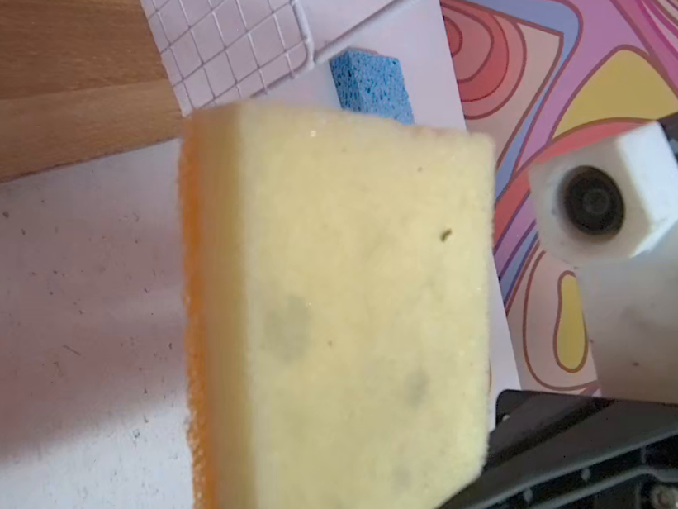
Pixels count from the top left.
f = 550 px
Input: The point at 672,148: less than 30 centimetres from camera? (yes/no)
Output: Yes.
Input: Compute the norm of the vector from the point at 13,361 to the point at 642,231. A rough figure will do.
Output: About 19 centimetres.
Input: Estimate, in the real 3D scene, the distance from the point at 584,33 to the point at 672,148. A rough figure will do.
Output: About 47 centimetres.
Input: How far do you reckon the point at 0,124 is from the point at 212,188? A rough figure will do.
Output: About 13 centimetres.
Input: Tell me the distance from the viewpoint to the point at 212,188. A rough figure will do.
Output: About 8 centimetres.
